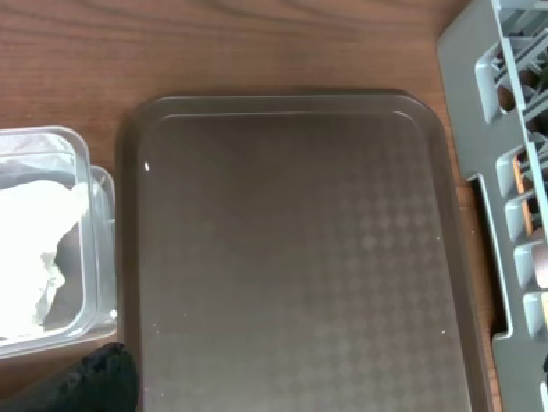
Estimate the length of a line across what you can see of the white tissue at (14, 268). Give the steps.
Actual size ≈ 10.8 cm
Endpoints: (9, 337), (22, 185)
Size in the image = √((22 - 9)² + (337 - 185)²) = 153 px
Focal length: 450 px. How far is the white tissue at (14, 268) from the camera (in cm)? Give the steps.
Depth = focal length × actual size / size in the image = 450 × 10.8 / 153 = 31.8 cm
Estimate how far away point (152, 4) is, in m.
0.427
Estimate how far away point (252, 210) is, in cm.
39.9
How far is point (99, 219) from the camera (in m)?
0.359
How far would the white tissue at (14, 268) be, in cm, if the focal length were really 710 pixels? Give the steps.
Depth = focal length × actual size / size in the image = 710 × 10.8 / 153 = 50.1 cm
